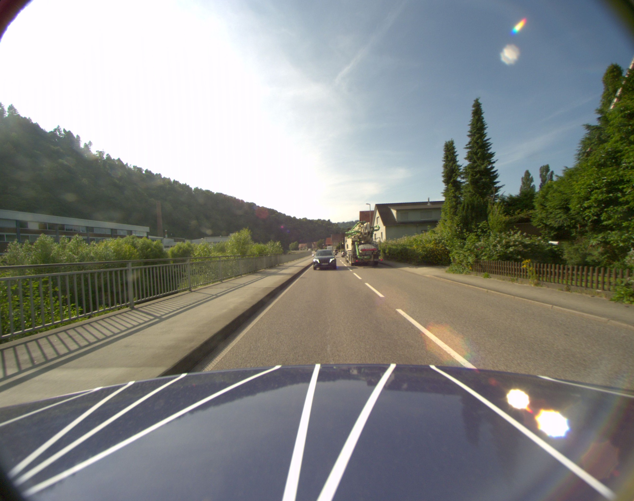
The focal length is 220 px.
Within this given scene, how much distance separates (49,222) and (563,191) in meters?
72.7

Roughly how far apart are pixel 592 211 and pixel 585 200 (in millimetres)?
516

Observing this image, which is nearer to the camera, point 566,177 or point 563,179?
point 566,177

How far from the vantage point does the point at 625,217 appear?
304 inches

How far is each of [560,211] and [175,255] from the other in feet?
204

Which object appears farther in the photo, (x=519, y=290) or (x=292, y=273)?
(x=292, y=273)

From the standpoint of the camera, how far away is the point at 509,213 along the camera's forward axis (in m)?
22.9

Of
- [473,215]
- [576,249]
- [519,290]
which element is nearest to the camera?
[519,290]

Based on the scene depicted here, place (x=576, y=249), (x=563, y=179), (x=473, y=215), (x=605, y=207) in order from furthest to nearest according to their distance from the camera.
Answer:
(x=473, y=215) > (x=563, y=179) > (x=576, y=249) > (x=605, y=207)

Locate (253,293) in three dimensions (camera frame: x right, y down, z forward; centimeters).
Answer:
(-237, 146, 814)

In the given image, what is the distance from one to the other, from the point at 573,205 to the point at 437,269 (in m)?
7.04

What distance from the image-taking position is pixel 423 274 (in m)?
13.2

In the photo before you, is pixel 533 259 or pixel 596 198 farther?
pixel 533 259

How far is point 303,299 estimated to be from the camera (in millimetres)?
7707

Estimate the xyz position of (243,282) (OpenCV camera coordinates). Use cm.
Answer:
(-373, 146, 1115)

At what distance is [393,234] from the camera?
36.0 m

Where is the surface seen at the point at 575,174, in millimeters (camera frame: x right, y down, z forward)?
(11894, -3619, 10282)

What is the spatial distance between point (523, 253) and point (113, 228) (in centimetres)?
7912

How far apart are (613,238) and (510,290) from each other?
5080mm

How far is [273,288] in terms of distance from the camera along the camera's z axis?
29.8 feet

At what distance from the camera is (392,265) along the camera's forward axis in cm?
1947

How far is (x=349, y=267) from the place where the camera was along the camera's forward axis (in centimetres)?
1968

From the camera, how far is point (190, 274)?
805cm
